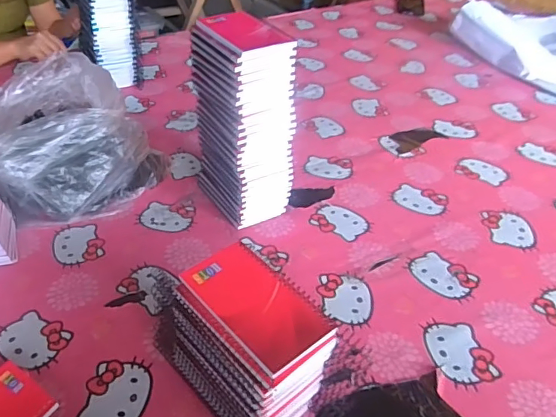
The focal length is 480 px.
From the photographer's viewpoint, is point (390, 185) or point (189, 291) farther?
point (390, 185)

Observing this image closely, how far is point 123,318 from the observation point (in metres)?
0.59

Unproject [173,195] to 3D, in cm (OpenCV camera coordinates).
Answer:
(-17.9, -2.1, 79.7)

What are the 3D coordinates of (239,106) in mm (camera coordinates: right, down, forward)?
(-52, -132, 619)

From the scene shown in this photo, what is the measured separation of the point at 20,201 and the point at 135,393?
34.6cm

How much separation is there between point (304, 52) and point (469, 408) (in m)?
1.01

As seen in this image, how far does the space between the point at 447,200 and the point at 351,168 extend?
0.542ft

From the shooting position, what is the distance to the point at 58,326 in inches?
22.46

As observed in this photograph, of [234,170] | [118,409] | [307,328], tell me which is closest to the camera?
[307,328]

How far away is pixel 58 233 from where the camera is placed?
69.3cm

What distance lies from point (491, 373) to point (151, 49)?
3.544ft

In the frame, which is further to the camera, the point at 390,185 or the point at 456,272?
the point at 390,185

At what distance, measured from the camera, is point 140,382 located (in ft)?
1.76

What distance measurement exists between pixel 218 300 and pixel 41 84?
59.8cm

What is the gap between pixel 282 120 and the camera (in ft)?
2.21

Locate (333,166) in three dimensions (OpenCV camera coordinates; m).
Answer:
(0.095, -0.080, 0.924)

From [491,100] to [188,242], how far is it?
33.59 inches

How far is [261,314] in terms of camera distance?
0.44 m

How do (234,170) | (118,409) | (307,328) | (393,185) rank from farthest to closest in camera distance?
(393,185) → (234,170) → (118,409) → (307,328)

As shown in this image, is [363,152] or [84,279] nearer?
[84,279]

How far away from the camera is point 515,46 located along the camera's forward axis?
1311mm

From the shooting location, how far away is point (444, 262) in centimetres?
76.6

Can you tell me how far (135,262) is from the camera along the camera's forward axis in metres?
0.67
